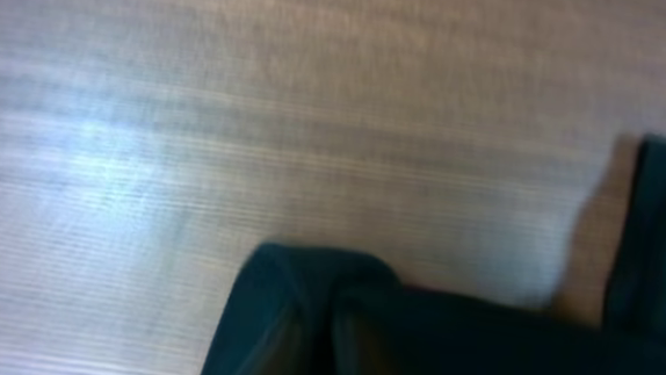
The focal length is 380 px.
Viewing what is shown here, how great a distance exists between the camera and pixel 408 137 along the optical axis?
0.569 feet

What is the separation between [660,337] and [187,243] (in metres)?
0.210

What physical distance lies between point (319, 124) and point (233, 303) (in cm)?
8.5

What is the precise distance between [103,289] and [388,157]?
0.131 m

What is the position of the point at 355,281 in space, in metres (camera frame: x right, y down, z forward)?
(0.009, 0.040, 0.159)

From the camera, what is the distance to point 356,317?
0.080 meters

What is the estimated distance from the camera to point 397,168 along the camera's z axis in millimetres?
171

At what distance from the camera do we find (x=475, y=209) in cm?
17.5

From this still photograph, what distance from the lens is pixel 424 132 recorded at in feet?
0.573

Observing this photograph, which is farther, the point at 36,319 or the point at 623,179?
the point at 623,179

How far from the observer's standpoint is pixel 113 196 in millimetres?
153

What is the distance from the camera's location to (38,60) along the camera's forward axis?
0.153m

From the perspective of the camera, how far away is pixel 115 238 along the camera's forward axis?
0.497 ft

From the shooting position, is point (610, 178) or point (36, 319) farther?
point (610, 178)

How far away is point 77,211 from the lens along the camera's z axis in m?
0.150

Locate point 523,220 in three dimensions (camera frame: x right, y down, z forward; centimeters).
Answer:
(9.0, 1.5, 17.8)

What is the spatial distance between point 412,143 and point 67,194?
0.148 meters

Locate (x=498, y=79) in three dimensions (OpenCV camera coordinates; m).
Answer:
(0.080, -0.052, 0.182)

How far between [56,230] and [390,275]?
13.9cm

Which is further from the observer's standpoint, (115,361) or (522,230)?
(522,230)

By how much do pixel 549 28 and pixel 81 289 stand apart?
0.806 ft
